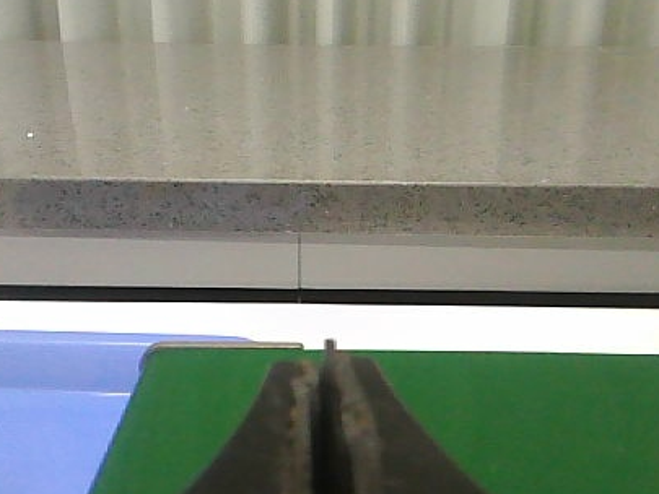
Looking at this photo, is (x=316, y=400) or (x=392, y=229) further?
(x=392, y=229)

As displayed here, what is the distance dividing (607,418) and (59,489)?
26.6 centimetres

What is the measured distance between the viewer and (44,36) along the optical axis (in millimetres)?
1106

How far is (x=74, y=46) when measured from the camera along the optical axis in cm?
105.7

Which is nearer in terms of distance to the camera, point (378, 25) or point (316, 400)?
point (316, 400)

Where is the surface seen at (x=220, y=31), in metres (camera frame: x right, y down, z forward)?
(-0.149, -0.295, 1.086)

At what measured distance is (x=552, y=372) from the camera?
1.259 feet

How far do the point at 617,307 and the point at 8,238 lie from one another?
45.3cm

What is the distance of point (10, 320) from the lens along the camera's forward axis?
569 millimetres

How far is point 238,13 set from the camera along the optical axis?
1.063 m

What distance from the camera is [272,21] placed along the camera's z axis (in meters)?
1.065

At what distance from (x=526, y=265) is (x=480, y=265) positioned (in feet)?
0.109

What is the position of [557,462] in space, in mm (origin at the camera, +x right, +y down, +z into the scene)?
(90, 86, 322)

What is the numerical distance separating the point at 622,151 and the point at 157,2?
668mm

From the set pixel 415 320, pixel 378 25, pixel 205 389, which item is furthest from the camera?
pixel 378 25

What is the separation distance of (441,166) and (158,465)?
344 millimetres

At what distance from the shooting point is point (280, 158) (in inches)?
24.08

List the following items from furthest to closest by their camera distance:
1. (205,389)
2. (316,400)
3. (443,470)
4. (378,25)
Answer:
(378,25), (205,389), (316,400), (443,470)

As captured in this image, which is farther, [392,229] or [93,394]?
[392,229]

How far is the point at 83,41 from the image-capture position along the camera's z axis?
1076 millimetres

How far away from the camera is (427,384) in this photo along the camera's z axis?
0.373 metres

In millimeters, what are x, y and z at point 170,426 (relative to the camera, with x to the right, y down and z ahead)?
(-68, 77, 342)

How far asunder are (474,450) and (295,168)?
306mm
